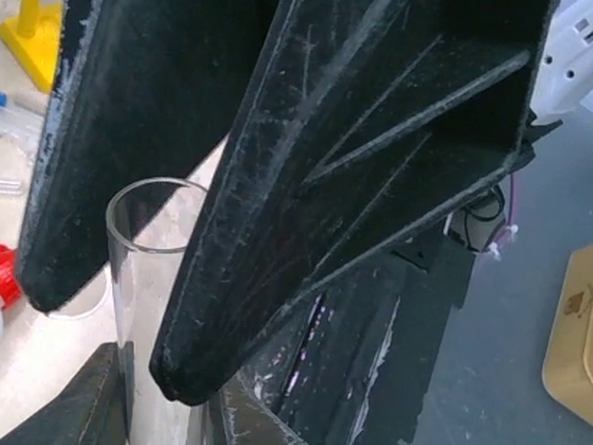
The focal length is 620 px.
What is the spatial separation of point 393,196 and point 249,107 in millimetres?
42

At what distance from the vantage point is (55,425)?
8.6cm

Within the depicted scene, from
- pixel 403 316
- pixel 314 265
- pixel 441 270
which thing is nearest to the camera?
pixel 314 265

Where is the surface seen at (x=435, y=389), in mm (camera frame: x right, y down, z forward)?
(115, 142, 544)

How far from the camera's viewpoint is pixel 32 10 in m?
0.47

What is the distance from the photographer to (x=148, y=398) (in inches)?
3.95

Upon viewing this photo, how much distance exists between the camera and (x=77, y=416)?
8.9 cm

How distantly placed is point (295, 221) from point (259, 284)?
0.44 inches

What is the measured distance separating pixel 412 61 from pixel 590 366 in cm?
53.0

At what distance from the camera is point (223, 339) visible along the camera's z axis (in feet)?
0.30

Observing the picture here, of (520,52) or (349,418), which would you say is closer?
(520,52)

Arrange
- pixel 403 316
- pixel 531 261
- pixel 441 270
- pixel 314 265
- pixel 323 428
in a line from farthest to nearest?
pixel 531 261 > pixel 441 270 > pixel 403 316 > pixel 323 428 > pixel 314 265

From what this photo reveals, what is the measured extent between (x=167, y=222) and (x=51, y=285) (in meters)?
0.03

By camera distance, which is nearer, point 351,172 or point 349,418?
point 351,172

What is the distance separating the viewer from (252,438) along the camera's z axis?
0.283ft

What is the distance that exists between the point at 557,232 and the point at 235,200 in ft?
2.23

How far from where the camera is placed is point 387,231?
11.4cm

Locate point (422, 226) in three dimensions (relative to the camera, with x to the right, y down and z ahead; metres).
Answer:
(0.022, 0.001, 0.118)

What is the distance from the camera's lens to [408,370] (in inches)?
21.20

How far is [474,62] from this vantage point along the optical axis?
0.11 meters

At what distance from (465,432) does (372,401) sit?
0.09m

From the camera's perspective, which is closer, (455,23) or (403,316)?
(455,23)

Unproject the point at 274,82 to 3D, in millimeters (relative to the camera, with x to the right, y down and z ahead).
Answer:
(-3, -19, 85)
